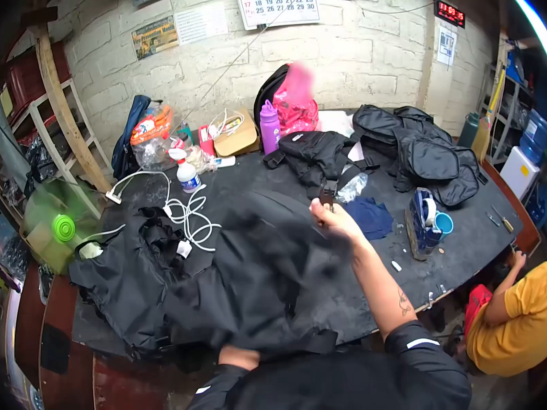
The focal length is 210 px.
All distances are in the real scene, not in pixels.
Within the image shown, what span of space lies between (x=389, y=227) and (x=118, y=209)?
1089 millimetres

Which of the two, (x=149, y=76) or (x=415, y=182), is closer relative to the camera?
(x=415, y=182)

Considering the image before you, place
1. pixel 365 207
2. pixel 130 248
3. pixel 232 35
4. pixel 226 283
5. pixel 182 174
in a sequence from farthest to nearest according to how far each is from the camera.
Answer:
pixel 232 35, pixel 182 174, pixel 365 207, pixel 130 248, pixel 226 283

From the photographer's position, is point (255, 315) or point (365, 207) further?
point (365, 207)

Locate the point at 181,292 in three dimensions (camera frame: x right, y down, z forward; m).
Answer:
(-0.154, 0.147, 0.308)

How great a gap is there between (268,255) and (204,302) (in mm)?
143

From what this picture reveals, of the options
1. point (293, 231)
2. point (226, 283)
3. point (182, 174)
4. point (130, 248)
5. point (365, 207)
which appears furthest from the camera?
point (182, 174)

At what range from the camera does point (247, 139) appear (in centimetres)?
86.0

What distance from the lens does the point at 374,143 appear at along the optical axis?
2.788 feet

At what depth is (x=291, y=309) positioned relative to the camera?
0.359 m

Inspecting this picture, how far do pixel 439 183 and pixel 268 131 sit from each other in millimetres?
732

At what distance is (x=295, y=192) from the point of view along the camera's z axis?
0.750 m

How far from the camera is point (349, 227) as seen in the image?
1.095 ft

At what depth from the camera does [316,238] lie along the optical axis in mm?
297

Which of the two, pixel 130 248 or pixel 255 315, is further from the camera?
pixel 130 248

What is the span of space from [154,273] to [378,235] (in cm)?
61.1

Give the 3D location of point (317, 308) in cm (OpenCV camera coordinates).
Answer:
(11.1, 25.9, 47.4)

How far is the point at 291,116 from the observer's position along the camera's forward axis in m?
0.832

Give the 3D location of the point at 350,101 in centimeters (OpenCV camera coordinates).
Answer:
(51.2, -68.9, 120.9)

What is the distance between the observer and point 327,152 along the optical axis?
0.706m

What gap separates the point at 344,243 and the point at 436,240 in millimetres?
407

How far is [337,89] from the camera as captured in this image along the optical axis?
45.70 inches

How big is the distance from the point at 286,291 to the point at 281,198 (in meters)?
0.160
